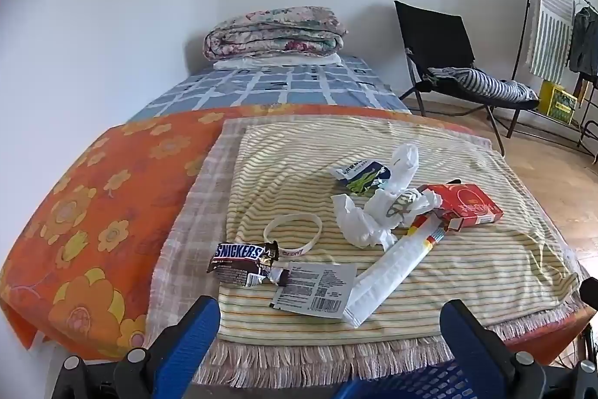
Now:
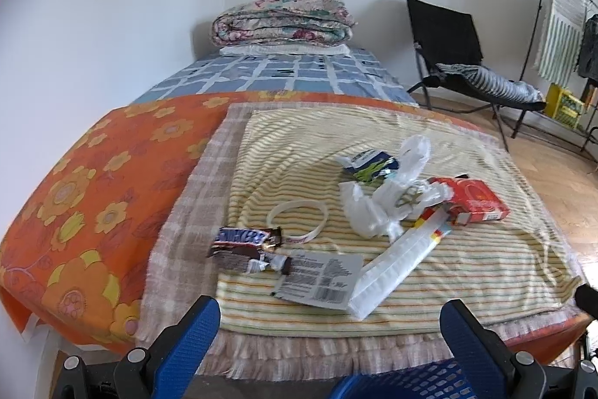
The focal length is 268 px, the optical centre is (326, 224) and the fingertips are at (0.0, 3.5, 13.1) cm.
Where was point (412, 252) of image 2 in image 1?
[405, 259]
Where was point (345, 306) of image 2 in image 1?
[341, 315]
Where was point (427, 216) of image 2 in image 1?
[419, 224]
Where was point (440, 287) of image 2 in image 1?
[434, 292]
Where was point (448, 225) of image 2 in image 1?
[441, 230]
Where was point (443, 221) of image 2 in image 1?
[436, 227]
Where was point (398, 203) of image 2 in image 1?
[389, 213]
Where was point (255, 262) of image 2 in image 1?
[253, 275]
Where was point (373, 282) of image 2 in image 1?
[367, 290]
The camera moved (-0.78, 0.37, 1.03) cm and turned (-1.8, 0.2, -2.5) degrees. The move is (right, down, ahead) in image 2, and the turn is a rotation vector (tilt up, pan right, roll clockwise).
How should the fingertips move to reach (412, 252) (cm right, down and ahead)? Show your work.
Same point in image 1: (405, 259)
Lens distortion: small
Without the rotation = (405, 259) rotated by (1.8, -0.2, 2.5) degrees = (402, 254)
Disparity in x = 402 − 412 = -10 px
Pixels from centre = 402 − 326 = 76 px
Depth = (focal length × move right − pixels from centre × move ahead) ÷ disparity = (268 × (-0.78) − 76 × 1.03) ÷ (-10) = (-209.04 − 78.28) ÷ (-10) = -287.32 ÷ (-10) = 28.7 cm
Right of the camera ≈ 9.5 cm
Down from the camera ≈ 3.1 cm
Offset = (right, down, depth) − fingertips = (9.5, 3.1, 28.7) − (0.0, 3.5, 13.1) = (9.5, -0.4, 15.6) cm
Would closing now pinch that exact spot? no
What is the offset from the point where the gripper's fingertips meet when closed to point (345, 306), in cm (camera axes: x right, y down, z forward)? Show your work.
Same point in image 1: (341, 315)
Lens distortion: small
Without the rotation = (341, 315) rotated by (1.8, -0.2, 2.5) degrees = (336, 306)
Disparity in x = 336 − 345 = -9 px, too small to triangulate
Depth by eye ≈ 22.4 cm
Right of the camera ≈ 1.6 cm
Down from the camera ≈ 7.1 cm
Offset = (right, down, depth) − fingertips = (1.6, 7.1, 22.4) − (0.0, 3.5, 13.1) = (1.6, 3.6, 9.3) cm
Would closing now pinch that exact spot? no
